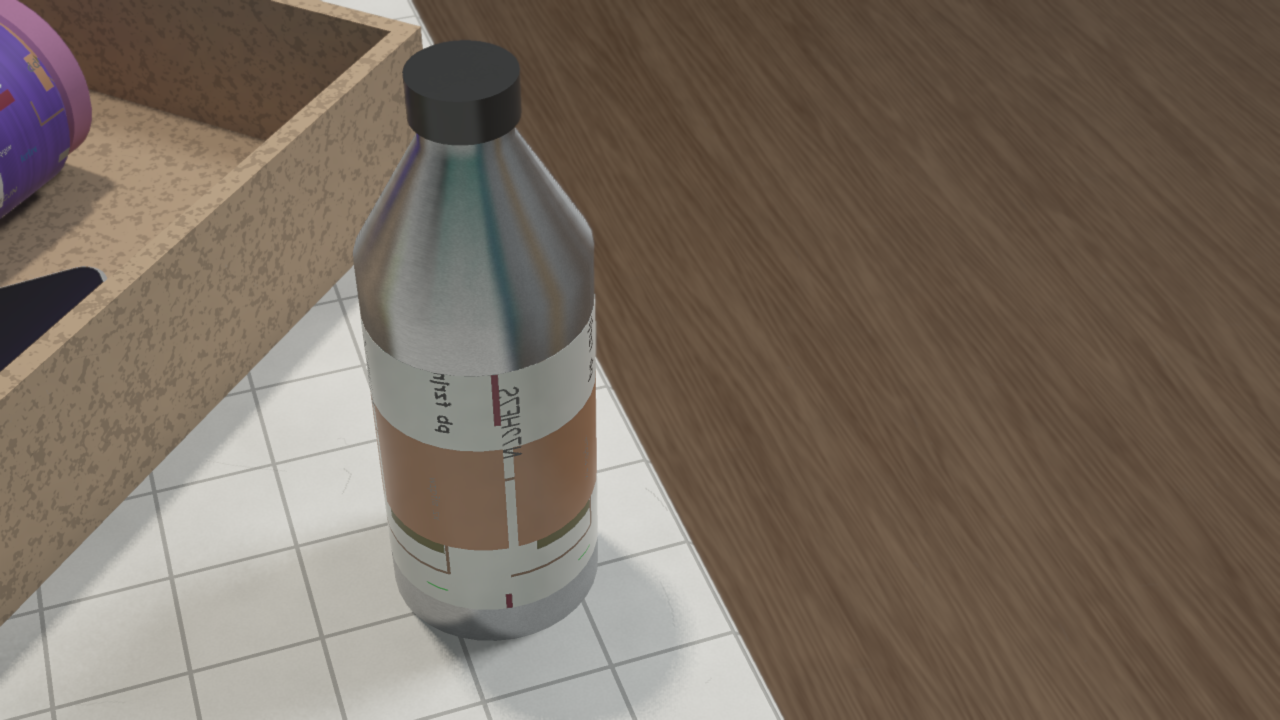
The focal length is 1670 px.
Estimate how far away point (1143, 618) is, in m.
1.656
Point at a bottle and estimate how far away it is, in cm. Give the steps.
Position in the image: (481, 358)
Edges: (364, 342), (594, 338)
Apparent span = √((594 − 364)² + (342 − 338)²) = 230 px
True span ≈ 6.4 cm
Depth = focal length × true span ÷ apparent span = 1670 × 6.4 ÷ 230 = 46.5 cm
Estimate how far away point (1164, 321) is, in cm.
200.4
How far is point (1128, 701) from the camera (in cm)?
157.9
